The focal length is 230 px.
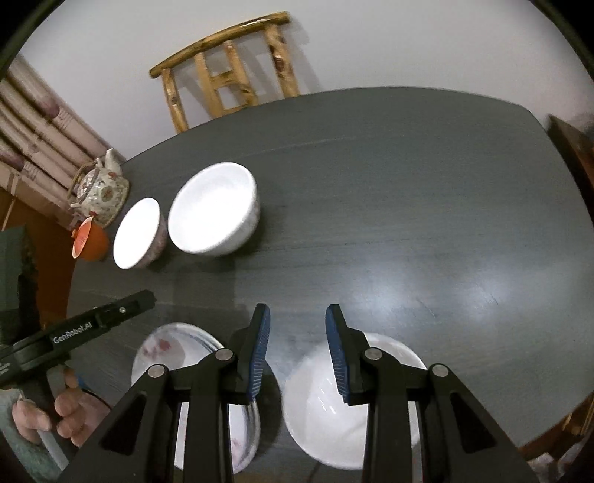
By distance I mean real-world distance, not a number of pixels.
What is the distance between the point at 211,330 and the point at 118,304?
10.7 cm

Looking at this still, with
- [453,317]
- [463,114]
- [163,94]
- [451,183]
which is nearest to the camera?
[453,317]

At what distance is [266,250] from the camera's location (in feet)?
0.766

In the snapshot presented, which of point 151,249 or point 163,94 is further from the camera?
point 163,94

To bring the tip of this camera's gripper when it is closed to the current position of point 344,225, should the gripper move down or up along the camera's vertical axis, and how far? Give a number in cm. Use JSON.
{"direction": "up", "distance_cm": 6.2}

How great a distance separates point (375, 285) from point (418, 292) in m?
0.040

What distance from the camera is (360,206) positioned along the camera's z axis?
22.3 centimetres

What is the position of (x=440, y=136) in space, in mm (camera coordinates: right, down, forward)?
(187, -151, 228)

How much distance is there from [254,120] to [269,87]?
0.247m

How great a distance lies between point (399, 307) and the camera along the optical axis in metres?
0.178

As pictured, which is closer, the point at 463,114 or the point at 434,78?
the point at 463,114

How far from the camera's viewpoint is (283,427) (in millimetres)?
164

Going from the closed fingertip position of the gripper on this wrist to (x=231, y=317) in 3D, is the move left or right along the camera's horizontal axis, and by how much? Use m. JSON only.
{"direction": "left", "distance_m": 0.067}

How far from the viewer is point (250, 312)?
0.214 m

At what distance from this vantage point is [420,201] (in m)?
0.207

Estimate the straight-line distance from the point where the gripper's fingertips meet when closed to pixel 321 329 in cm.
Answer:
7.2

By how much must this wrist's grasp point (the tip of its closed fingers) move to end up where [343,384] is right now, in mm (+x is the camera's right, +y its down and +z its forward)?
(15, 10, -60)

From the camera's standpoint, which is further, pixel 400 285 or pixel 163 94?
pixel 163 94

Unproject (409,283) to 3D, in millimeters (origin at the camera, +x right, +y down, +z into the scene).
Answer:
(98, 28, 183)

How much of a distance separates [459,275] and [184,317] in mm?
289

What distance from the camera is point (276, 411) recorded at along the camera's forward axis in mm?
171

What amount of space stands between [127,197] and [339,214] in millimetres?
435

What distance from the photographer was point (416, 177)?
0.218 metres

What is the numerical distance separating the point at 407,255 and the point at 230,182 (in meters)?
0.195

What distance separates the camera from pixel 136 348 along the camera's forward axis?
9.29 inches

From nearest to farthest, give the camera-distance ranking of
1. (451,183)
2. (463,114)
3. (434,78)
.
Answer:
(451,183)
(463,114)
(434,78)

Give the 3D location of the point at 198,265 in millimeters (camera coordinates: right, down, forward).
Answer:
(-117, 16, 252)
